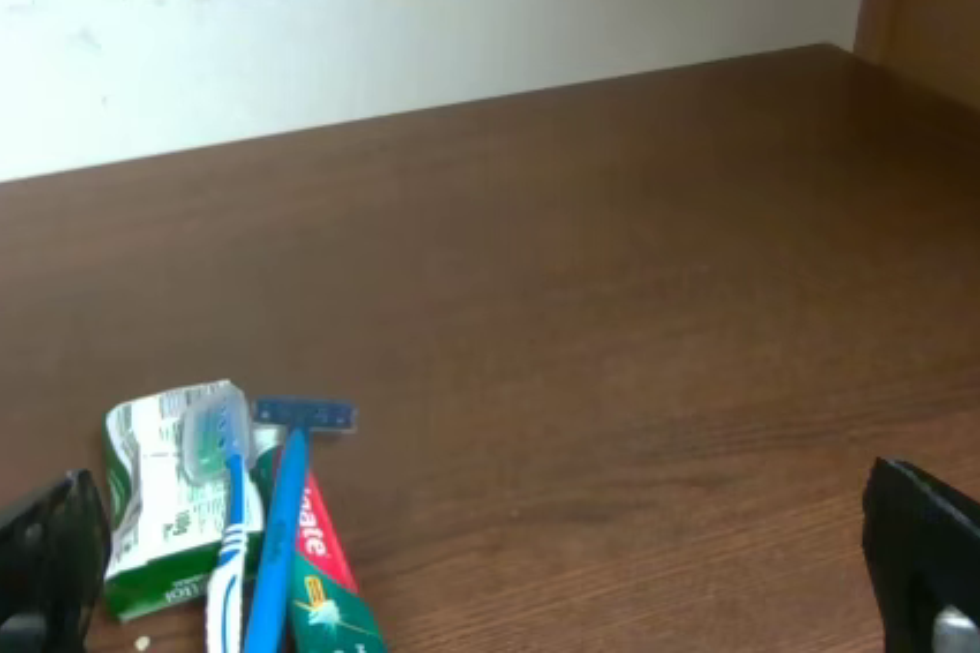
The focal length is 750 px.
Prompt: Still short of the toothpaste tube at [344, 619] after the jaws advance 6cm straight ahead?
A. Yes
B. No
Response: A

Prompt: Still short of the small green-and-white Dettol carton at [164, 511] after the jaws advance 7cm straight ahead?
A. No
B. Yes
Response: B

Prompt: In the left-right direction, how far is the small green-and-white Dettol carton at [164, 511] from the fingers?
A. 10.8cm left
B. 10.8cm right
Response: A

Prompt: sideways offset the toothpaste tube at [344, 619] vs gripper
A. 4.0cm left
B. 4.0cm right
Response: A

Prompt: up or down in the cam view to aim at the small green-and-white Dettol carton at [164, 511]
A. down
B. up
Response: A

